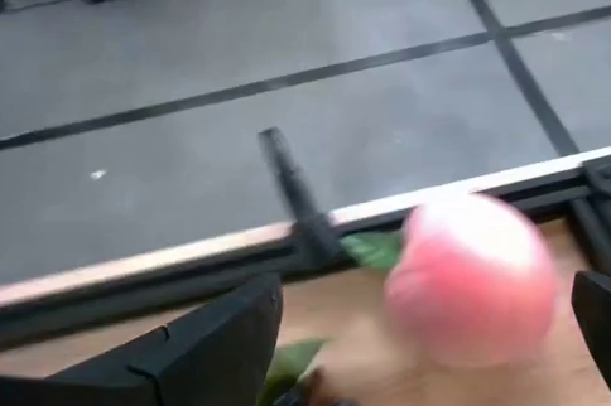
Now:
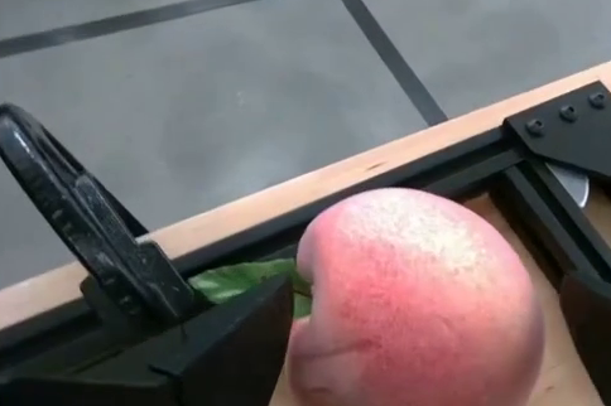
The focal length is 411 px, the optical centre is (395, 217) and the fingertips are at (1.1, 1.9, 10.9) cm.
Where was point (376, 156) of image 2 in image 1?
[479, 181]
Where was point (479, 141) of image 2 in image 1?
[558, 177]
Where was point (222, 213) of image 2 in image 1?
[370, 205]
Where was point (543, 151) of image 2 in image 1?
[609, 190]
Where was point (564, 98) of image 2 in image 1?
out of view
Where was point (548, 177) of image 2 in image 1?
[608, 209]
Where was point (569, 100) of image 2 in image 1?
out of view
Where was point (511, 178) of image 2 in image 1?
[577, 206]
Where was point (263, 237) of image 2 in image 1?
[391, 220]
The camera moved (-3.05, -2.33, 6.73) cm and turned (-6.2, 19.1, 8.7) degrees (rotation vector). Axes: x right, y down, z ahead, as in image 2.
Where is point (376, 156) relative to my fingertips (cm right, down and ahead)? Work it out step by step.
Same point in image 1: (479, 181)
Lens distortion: small
Without the rotation = (479, 181) rotated by (6.2, -19.1, -8.7) degrees = (331, 134)
Shift in x = 331 − 376 = -45 px
Pixels from centre = 331 − 395 = -64 px
Depth = (focal length × move right − pixels from centre × move ahead) / shift = (411 × (-3.05) − (-64) × 6.73) / (-45) = (-1253.55 − (-430.72)) / (-45) = -822.83 / (-45) = 18.3 cm
Right of the camera = (x − centre x) × depth / focal length = (376 − 395) × 18.3 / 411 = -0.8 cm
Down from the camera = (y − centre y) × depth / focal length = (156 − 217) × 18.3 / 411 = -2.7 cm
From the fingertips = (right, down, depth) − fingertips = (-0.8, -2.7, 18.3) − (1.1, 1.9, 10.9) = (-1.9, -4.6, 7.4) cm
Between the fingers? no
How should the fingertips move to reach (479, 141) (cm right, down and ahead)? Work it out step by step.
Same point in image 1: (558, 177)
Lens distortion: small
Without the rotation = (558, 177) rotated by (6.2, -19.1, -8.7) degrees = (404, 122)
Shift in x = 404 − 479 = -75 px
Pixels from centre = 404 − 395 = 9 px
Depth = (focal length × move right − pixels from centre × move ahead) / shift = (411 × (-3.05) − 9 × 6.73) / (-75) = (-1253.55 − 60.57) / (-75) = -1314.12 / (-75) = 17.5 cm
Right of the camera = (x − centre x) × depth / focal length = (479 − 395) × 17.5 / 411 = 3.6 cm
Down from the camera = (y − centre y) × depth / focal length = (141 − 217) × 17.5 / 411 = -3.2 cm
From the fingertips = (right, down, depth) − fingertips = (3.6, -3.2, 17.5) − (1.1, 1.9, 10.9) = (2.5, -5.1, 6.6) cm
Between the fingers? no
